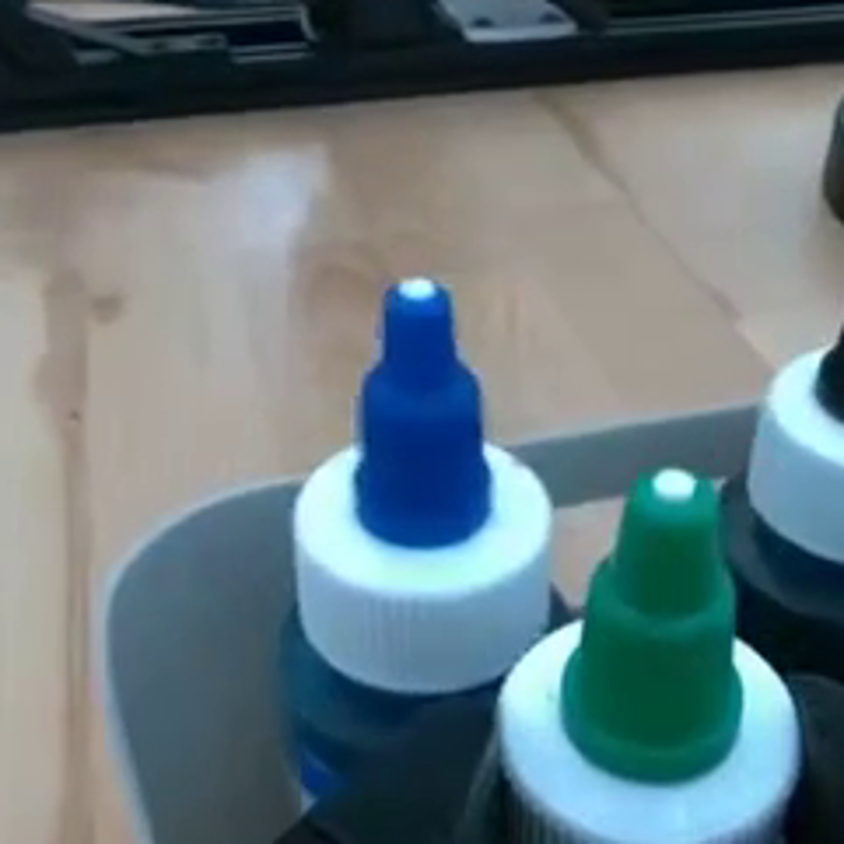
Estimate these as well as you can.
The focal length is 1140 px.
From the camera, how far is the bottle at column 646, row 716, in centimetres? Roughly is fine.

9

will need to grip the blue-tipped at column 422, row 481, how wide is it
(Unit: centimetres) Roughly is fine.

1

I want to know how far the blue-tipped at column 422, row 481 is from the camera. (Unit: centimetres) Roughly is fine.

11

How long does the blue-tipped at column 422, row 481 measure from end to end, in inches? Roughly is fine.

1

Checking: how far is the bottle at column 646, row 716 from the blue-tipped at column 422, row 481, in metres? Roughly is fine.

0.04

